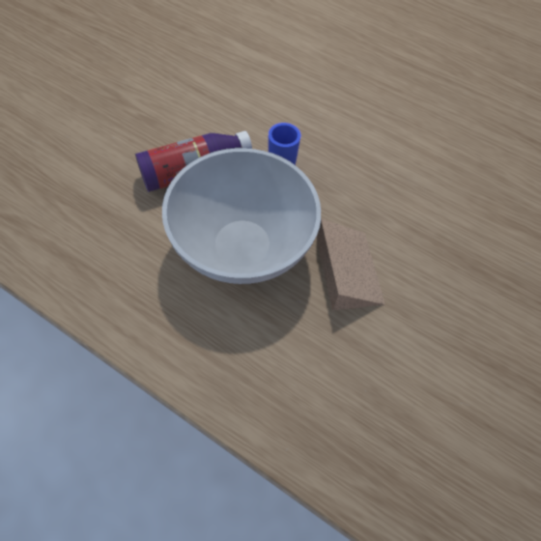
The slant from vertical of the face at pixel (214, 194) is 40°.
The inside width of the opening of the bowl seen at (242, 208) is 16.1 centimetres.
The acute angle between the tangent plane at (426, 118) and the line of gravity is 90°.
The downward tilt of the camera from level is 61°.
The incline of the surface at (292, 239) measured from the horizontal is 48°.
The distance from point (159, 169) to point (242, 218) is 11.5 centimetres.
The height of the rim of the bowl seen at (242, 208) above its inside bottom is 7.1 centimetres.
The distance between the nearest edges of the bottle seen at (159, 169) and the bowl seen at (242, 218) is 3.2 centimetres.
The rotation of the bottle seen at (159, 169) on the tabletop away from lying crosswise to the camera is 23°.
